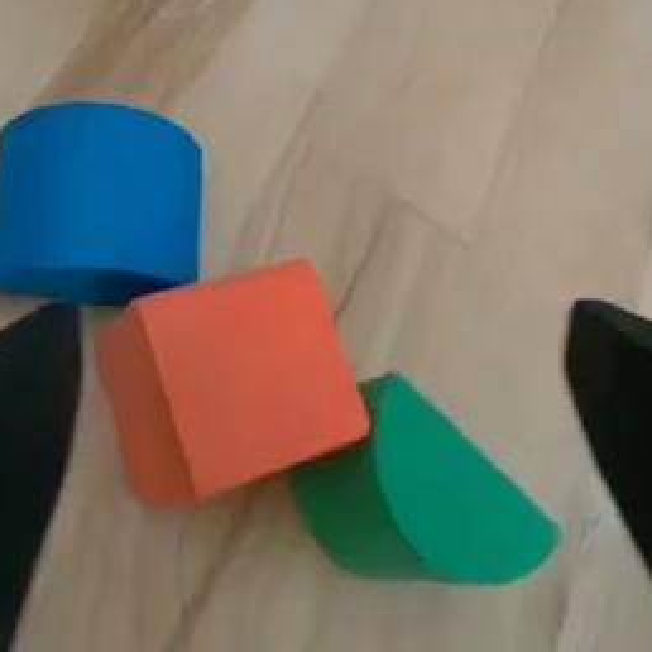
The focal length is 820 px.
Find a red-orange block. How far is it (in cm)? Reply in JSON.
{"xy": [228, 380], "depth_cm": 11.7}
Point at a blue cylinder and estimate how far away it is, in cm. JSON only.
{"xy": [89, 198], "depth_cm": 13.0}
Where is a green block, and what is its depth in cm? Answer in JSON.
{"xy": [423, 491], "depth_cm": 12.3}
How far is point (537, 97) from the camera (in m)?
0.208
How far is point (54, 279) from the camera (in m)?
0.130
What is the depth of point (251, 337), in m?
0.121
